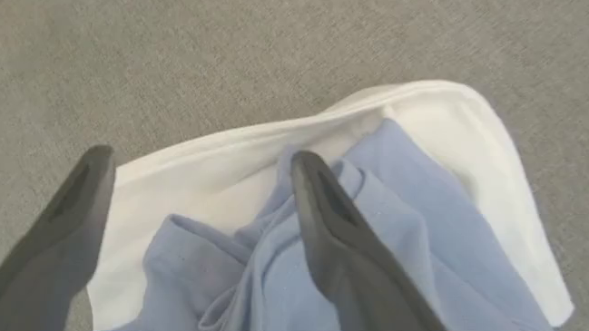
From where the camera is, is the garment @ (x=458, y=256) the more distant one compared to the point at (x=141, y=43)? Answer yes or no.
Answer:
no
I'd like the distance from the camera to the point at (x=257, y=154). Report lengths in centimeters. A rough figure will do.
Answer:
It's roughly 22 centimeters from the lens.
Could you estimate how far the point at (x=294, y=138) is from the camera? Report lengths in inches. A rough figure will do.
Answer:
That's 8 inches.
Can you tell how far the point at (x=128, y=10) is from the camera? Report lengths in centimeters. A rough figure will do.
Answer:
Somewhere near 25 centimeters.
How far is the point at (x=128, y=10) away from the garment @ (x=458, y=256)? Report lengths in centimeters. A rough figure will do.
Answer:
approx 21 centimeters
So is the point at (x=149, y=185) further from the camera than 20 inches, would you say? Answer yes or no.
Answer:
no
